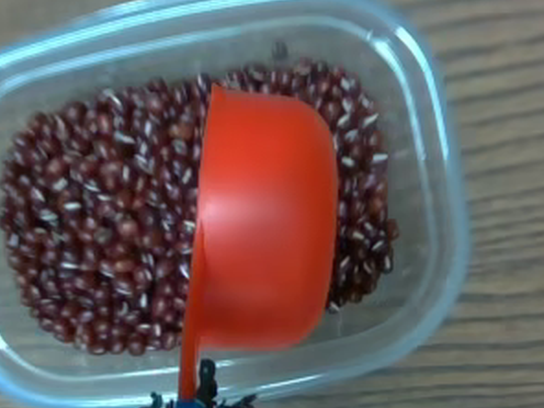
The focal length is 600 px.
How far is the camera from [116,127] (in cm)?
20.4

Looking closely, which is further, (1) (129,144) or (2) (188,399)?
(1) (129,144)

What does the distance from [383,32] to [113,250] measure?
0.109 metres

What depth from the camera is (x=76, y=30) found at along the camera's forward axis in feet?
0.571

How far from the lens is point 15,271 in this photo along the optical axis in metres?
0.201

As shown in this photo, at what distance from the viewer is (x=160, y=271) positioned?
19.7 cm

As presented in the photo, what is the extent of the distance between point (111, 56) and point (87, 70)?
0.010 meters

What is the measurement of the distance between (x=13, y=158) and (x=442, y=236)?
0.143m

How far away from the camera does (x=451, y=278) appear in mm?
173

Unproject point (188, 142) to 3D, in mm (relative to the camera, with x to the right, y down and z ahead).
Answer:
(-29, -21, 203)

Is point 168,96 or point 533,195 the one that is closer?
point 168,96

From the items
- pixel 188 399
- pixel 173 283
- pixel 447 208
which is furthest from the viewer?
pixel 173 283

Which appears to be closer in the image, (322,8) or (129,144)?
(322,8)

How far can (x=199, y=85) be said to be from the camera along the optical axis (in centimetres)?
20.8

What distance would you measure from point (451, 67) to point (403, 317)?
11.8 centimetres

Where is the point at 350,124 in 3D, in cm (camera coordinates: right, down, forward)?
(2.6, -2.7, 21.1)

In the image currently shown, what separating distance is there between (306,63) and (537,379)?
0.509 feet

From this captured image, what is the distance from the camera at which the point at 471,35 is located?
251mm

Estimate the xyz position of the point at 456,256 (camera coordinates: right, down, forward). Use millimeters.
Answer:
(51, 15, 174)

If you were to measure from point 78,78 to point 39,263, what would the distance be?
0.065 meters

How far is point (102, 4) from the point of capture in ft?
0.820

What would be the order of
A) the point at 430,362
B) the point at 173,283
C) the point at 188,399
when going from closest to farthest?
the point at 188,399 → the point at 173,283 → the point at 430,362

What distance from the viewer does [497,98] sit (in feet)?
0.820
